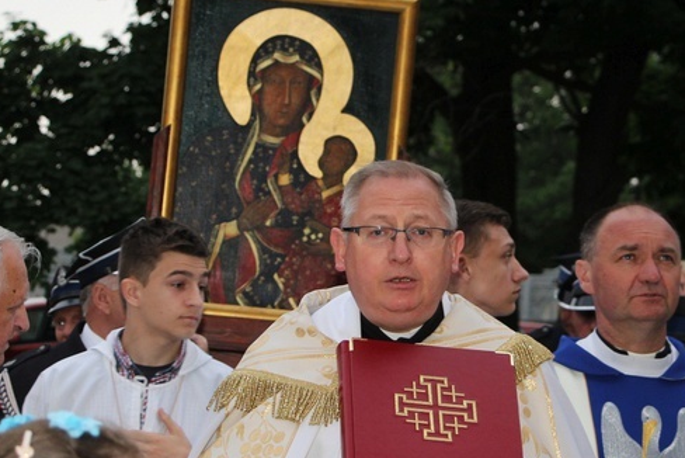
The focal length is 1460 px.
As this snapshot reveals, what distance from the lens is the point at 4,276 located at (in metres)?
4.50

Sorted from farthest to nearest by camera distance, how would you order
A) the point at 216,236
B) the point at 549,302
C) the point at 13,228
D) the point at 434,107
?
the point at 549,302
the point at 434,107
the point at 13,228
the point at 216,236

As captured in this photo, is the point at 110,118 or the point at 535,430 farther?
the point at 110,118

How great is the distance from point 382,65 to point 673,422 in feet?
10.6

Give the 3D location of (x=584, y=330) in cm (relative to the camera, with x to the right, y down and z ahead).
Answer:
(123, 52, 738)

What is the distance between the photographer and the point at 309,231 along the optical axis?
769cm

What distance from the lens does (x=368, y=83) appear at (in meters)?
7.76

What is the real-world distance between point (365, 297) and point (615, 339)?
136cm

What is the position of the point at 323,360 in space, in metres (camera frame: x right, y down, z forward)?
(-0.06, 0.38, 4.26)

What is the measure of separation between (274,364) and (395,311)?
396 millimetres

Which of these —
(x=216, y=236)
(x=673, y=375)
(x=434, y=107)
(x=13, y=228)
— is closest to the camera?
(x=673, y=375)

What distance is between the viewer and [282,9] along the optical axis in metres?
7.72

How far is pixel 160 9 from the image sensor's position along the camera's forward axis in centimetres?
1877

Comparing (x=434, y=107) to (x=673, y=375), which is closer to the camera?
(x=673, y=375)

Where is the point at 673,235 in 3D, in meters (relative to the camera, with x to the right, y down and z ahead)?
(1.18, 0.02, 5.19)

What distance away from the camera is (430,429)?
3.80 m

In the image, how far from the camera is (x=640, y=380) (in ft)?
16.9

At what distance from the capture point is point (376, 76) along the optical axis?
7.76m

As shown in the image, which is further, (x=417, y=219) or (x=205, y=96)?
(x=205, y=96)

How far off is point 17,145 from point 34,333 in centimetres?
356

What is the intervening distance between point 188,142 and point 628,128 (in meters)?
15.9

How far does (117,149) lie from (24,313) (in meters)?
12.8

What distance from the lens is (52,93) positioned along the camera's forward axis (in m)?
18.1
